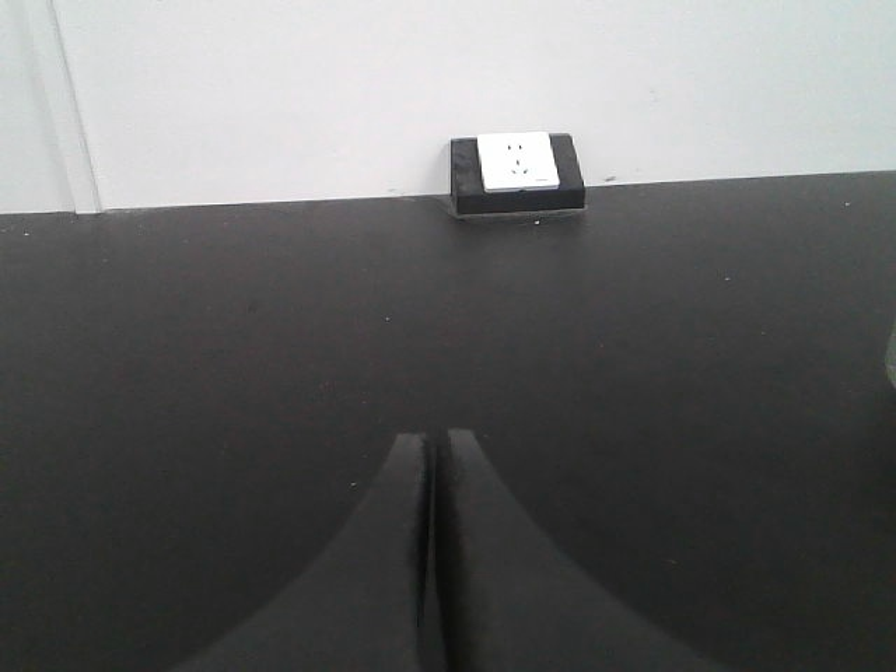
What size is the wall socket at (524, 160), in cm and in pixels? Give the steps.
Actual span ≈ 8.7 cm
Edges: (480, 163), (553, 159)
Span in the image = √((553 − 480)² + (163 − 159)²) = 73 px
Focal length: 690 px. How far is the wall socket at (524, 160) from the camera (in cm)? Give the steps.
Distance from the camera = focal length × actual span / span in the image = 690 × 8.7 / 73 = 82.2 cm
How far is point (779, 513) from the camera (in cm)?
32.6
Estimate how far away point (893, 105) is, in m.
0.869
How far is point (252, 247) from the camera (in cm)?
68.9
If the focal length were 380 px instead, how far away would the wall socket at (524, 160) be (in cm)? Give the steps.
Distance from the camera = focal length × actual span / span in the image = 380 × 8.7 / 73 = 45.3 cm
